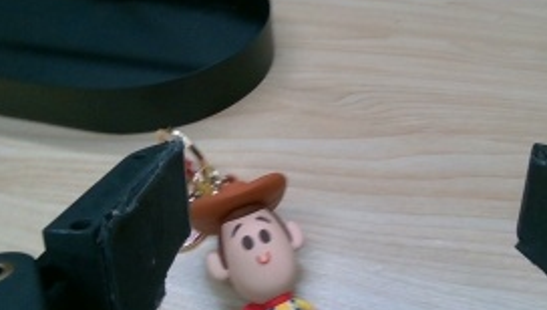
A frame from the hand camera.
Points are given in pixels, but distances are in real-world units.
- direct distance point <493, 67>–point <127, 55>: 23.3 cm
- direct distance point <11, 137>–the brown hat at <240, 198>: 15.5 cm
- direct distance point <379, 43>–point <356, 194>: 13.5 cm
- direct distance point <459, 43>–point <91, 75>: 23.7 cm
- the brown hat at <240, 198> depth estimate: 15.7 cm
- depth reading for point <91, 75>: 27.9 cm
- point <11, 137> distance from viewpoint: 24.4 cm
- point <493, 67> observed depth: 25.8 cm
